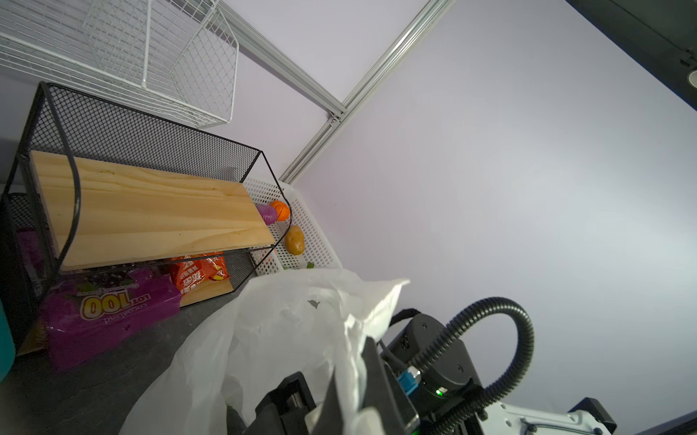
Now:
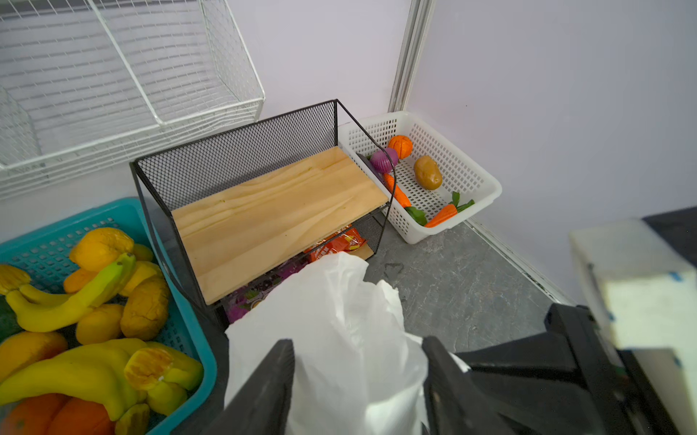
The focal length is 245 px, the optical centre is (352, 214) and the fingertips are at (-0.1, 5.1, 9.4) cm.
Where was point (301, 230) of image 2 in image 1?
[195, 236]
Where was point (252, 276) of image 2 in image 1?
[132, 258]
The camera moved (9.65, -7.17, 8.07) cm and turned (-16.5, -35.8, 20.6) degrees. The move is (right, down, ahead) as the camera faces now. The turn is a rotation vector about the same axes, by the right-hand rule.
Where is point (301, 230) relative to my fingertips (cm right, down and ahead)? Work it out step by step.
Same point in image 1: (195, 236)
Lens distortion: small
With the camera's turn undone = (195, 236) rotated by (16.5, 35.8, -20.6) degrees = (366, 186)
Shift in x = 366 - 301 = 65 px
Pixels from centre = 366 - 352 = 14 px
Depth = (focal length * move right - pixels from centre * move ahead) / shift = (245 * 9.65 - 14 * 8.07) / 65 = (2364.25 - 112.98) / 65 = 2251.27 / 65 = 34.6 cm
Right of the camera = (x - centre x) * depth / focal length = (301 - 352) * 34.6 / 245 = -7.2 cm
Down from the camera = (y - centre y) * depth / focal length = (230 - 214) * 34.6 / 245 = 2.3 cm
Offset = (right, down, depth) - fingertips = (-7.2, 2.3, 34.6) - (-0.1, 5.1, 9.4) = (-7.1, -2.8, 25.2) cm
Between the fingers? no
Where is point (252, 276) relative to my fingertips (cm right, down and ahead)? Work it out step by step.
Same point in image 1: (132, 258)
Lens distortion: small
With the camera's turn undone = (132, 258) rotated by (16.5, 35.8, -20.6) degrees = (336, 216)
Shift in x = 336 - 252 = 84 px
Pixels from centre = 336 - 352 = -16 px
Depth = (focal length * move right - pixels from centre * move ahead) / shift = (245 * 9.65 - (-16) * 8.07) / 84 = (2364.25 - (-129.12)) / 84 = 2493.37 / 84 = 29.7 cm
Right of the camera ~ -12.1 cm
Down from the camera ~ 7.0 cm
Offset = (right, down, depth) - fingertips = (-12.1, 7.0, 29.7) - (-0.1, 5.1, 9.4) = (-12.0, 1.9, 20.3) cm
Between the fingers? no
